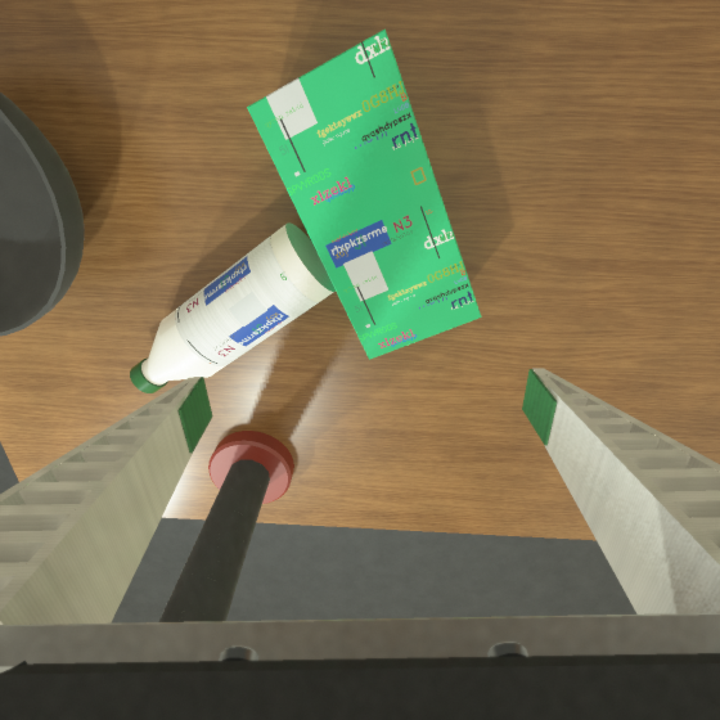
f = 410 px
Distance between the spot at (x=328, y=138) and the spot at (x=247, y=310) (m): 0.132 metres
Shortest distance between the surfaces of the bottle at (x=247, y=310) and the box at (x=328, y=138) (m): 0.007 metres
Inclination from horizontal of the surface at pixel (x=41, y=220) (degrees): 0 degrees
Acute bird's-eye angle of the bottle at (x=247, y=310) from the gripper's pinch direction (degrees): 33 degrees
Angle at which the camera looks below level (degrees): 63 degrees
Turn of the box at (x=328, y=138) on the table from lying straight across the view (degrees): 66 degrees
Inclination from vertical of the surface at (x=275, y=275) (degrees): 76 degrees
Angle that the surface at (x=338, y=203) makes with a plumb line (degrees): 90 degrees
